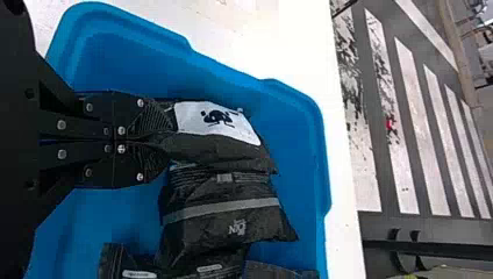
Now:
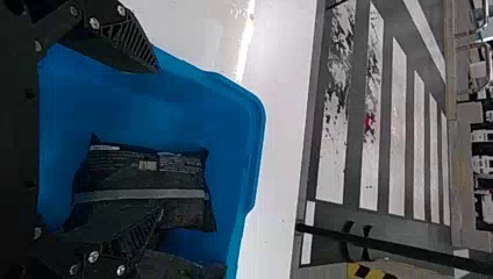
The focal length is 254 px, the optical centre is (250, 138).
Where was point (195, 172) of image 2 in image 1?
[266, 181]
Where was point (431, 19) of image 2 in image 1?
[427, 11]
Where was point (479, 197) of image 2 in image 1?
out of view
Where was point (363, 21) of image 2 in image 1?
[361, 27]
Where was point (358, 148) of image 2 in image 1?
[385, 151]
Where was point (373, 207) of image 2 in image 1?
[415, 210]
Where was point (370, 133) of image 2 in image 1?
[393, 133]
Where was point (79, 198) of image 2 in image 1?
[168, 219]
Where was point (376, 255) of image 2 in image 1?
[431, 262]
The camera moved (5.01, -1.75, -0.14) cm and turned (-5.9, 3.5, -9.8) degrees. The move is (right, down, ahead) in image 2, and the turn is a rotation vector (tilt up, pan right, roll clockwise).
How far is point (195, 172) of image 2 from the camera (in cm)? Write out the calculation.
In image 1: (266, 181)
Lens distortion: small
Without the rotation = (266, 181) rotated by (5.9, -3.5, 9.8) degrees = (245, 155)
Disparity in x = 245 - 195 = 50 px
Pixels from centre = 245 - 250 = -5 px
Depth = (focal length * move right - pixels from centre * move ahead) / disparity = (254 * 5.01 - (-5) * (-0.14)) / 50 = (1272.54 - 0.7) / 50 = 1271.84 / 50 = 25.4 cm
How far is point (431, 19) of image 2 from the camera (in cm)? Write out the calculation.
In image 1: (427, 11)
Lens distortion: small
Without the rotation = (427, 11) rotated by (5.9, -3.5, 9.8) degrees = (434, 15)
Disparity in y = 15 - 19 = -4 px, too small to triangulate
Depth by eye ~ 489.3 cm
